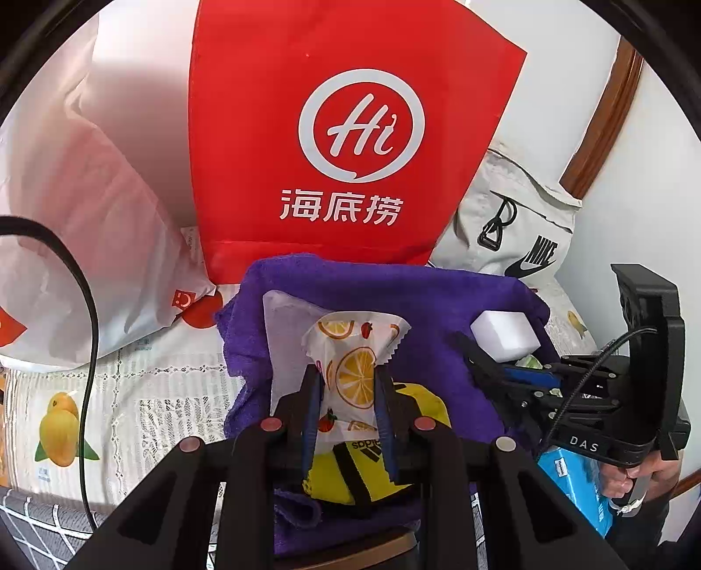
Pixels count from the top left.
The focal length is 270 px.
- In three-dimensional space, how far apart are the surface at (199, 327) and the surface at (244, 376)? Reply in plain English.
- About 0.090 m, straight-line.
- In three-dimensional space, how far apart are the surface at (458, 158) and the orange-printed sachet seen at (350, 350)? Reply in plain English.
- About 0.172 m, straight-line.
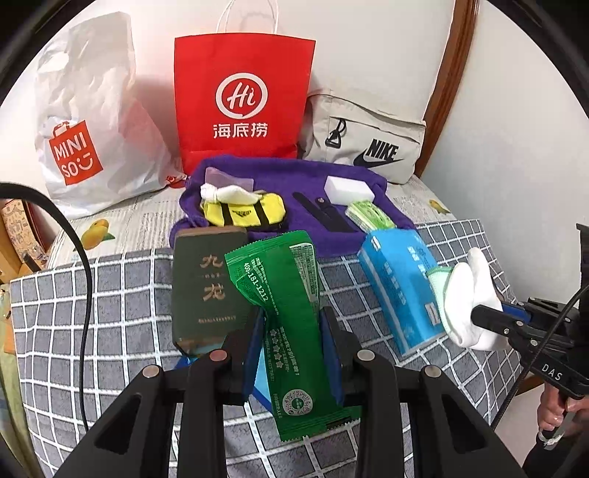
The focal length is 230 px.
- In three-dimensional space, how far apart are the purple towel seen at (294, 180) and the blue tissue pack seen at (401, 283)? Reply in plain English.
- About 0.273 m, straight-line.
- In three-dimensional space, how far apart are the dark green box seen at (206, 283) and the long green wipes packet seen at (285, 294)? Reply in plain English.
- About 0.096 m, straight-line.
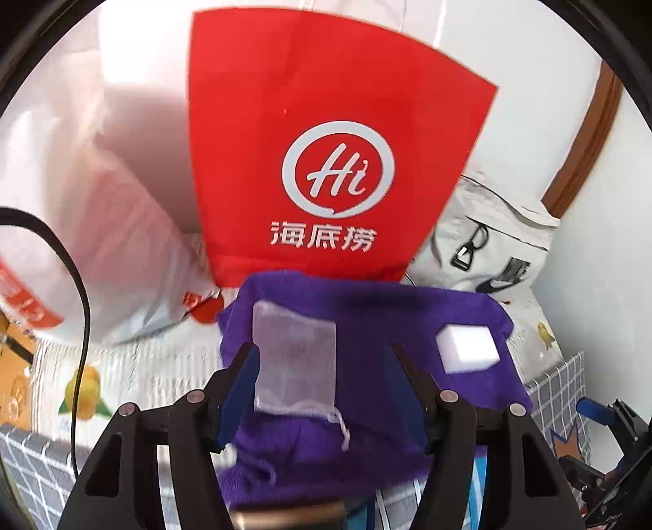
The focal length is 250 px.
- In three-dimensional space, how far apart are the white sponge block seen at (469, 348) and the sheer drawstring pouch seen at (294, 358)? Reply in plain English.
- About 0.202 m, straight-line.
- In three-dimensional space, how far apart are the purple towel seen at (379, 391) and the surface at (218, 466)? Reply in plain English.
- About 0.172 m, straight-line.
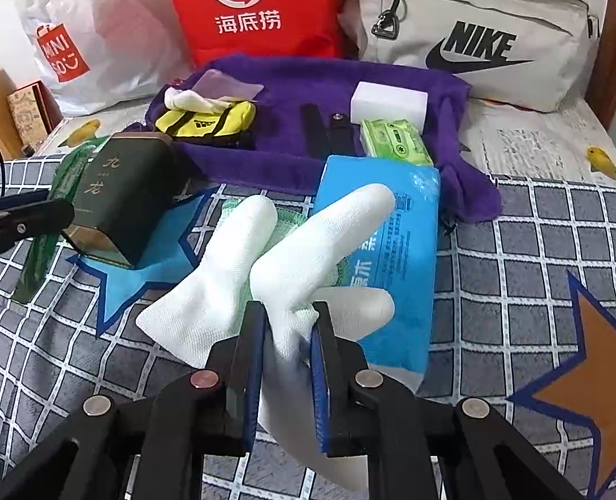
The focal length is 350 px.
- In three-dimensional space, how far apart are the light green packet seen at (395, 138) and the white plastic bag seen at (74, 8)? Reply in plain English.
- About 0.443 m, straight-line.
- In three-dimensional space, how far apart are the grey Nike bag seen at (476, 26) and the white block seen at (388, 101)? Reply in plain English.
- About 0.162 m, straight-line.
